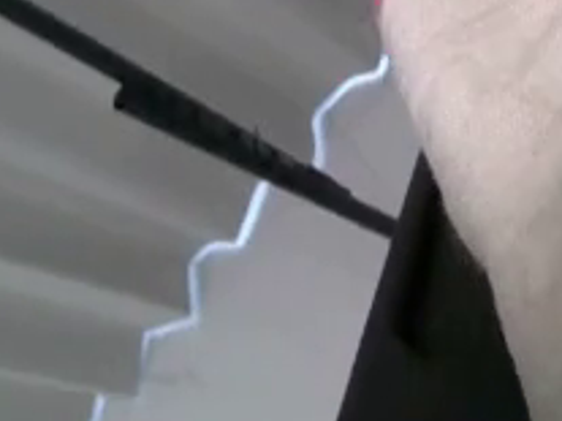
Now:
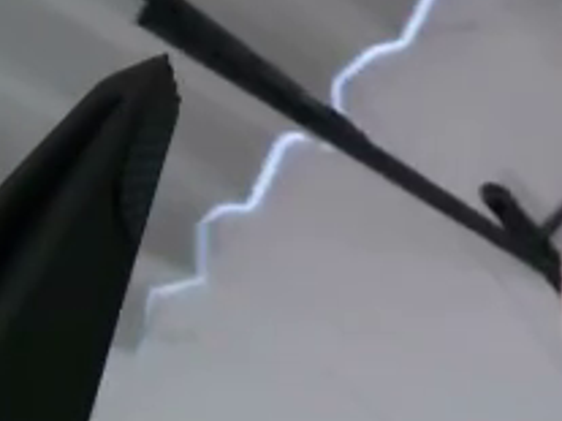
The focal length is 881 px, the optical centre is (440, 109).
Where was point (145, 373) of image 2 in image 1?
[142, 414]
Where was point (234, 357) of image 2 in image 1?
[234, 396]
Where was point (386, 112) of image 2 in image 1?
[364, 142]
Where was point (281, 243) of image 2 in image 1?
[273, 280]
